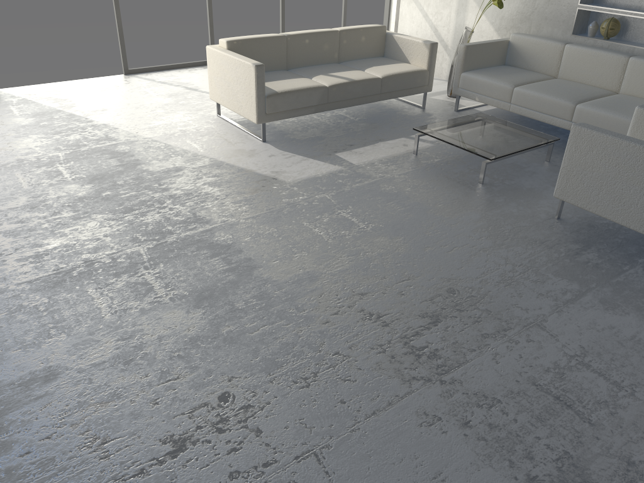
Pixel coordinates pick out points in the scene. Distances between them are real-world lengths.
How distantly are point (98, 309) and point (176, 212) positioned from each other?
37.3 inches

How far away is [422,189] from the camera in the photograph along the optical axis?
3.65 metres

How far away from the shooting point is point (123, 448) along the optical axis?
182 centimetres

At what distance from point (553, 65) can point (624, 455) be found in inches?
155

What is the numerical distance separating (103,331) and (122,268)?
0.48 metres

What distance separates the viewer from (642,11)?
454 centimetres

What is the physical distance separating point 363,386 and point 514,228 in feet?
5.25

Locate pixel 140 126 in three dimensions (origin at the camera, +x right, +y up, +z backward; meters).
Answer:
(-1.48, 0.94, -4.55)

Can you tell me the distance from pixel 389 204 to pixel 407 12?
3861 millimetres

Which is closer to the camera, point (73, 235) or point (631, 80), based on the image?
point (73, 235)

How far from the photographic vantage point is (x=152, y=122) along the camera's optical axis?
183 inches

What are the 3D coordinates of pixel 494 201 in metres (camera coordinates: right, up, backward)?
(1.09, 0.25, -3.53)

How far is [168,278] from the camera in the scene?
8.75 ft

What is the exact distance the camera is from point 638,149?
9.11 feet

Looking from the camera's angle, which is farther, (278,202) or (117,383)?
(278,202)

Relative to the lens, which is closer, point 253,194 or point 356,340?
point 356,340

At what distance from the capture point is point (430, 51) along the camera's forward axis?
196 inches

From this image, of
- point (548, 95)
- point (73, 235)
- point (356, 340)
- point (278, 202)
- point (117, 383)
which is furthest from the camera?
point (548, 95)

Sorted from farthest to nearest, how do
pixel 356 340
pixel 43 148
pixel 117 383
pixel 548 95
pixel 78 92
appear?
pixel 78 92
pixel 548 95
pixel 43 148
pixel 356 340
pixel 117 383

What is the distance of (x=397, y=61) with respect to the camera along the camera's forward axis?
17.1ft

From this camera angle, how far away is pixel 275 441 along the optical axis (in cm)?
186

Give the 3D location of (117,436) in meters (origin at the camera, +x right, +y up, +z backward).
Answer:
(-0.68, -0.65, -1.86)

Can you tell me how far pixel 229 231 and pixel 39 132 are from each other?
2265mm
